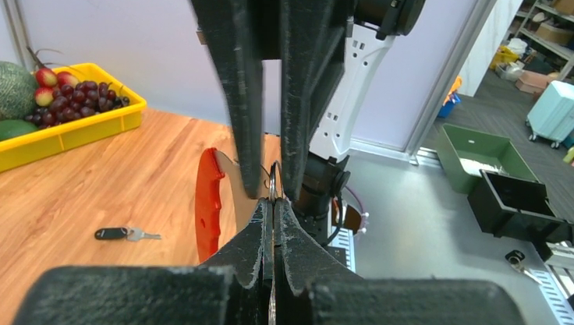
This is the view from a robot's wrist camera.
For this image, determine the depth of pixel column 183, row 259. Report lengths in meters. About 0.505 m.
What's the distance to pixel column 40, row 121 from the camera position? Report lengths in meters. About 0.616 m.
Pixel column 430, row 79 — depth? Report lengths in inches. About 30.7 in.
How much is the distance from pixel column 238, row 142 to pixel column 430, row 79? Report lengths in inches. About 29.9 in.
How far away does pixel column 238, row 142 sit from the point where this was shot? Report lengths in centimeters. About 12.8 cm.
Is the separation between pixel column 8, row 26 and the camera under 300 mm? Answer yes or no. No.
